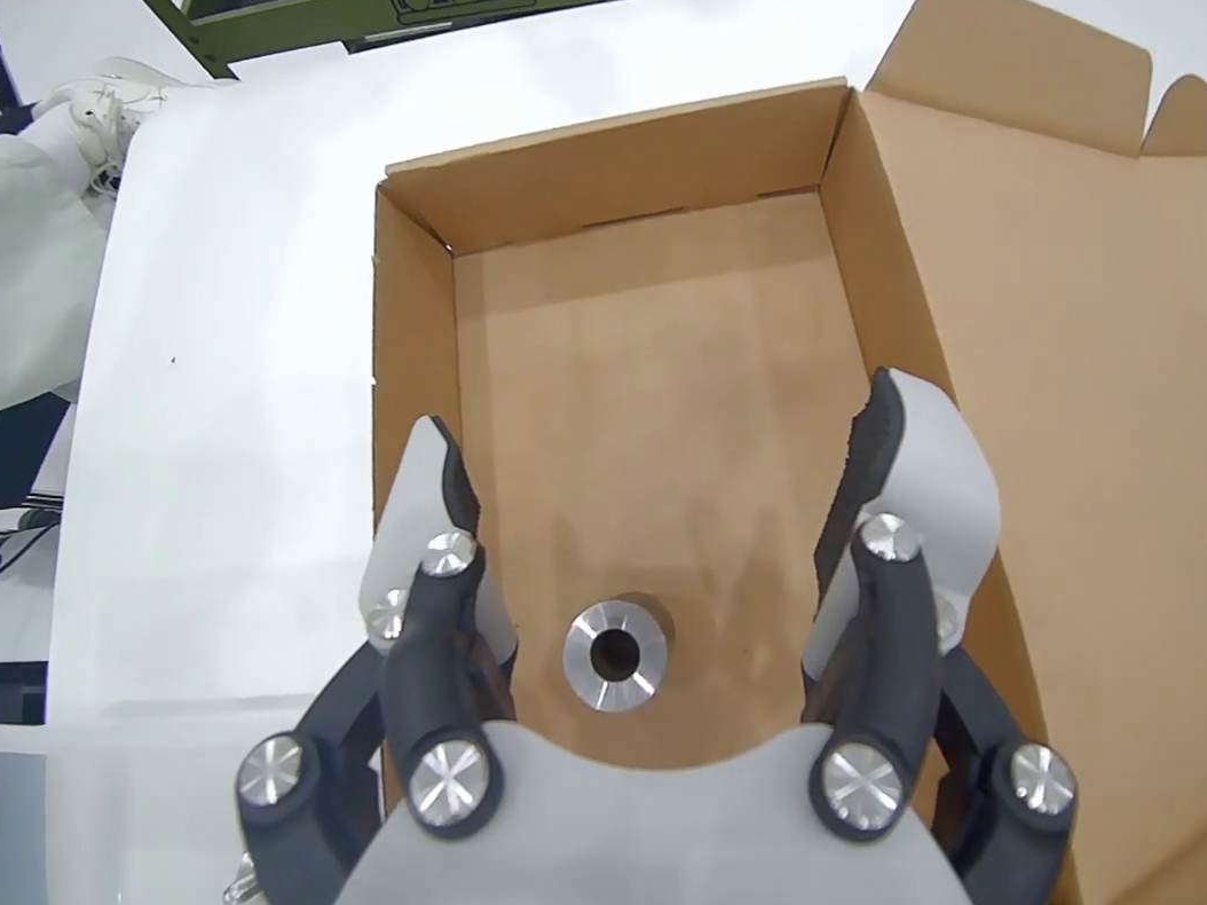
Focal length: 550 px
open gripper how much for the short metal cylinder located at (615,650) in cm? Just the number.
4
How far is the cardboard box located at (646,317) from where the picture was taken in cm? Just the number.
28
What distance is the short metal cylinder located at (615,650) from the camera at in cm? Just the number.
20
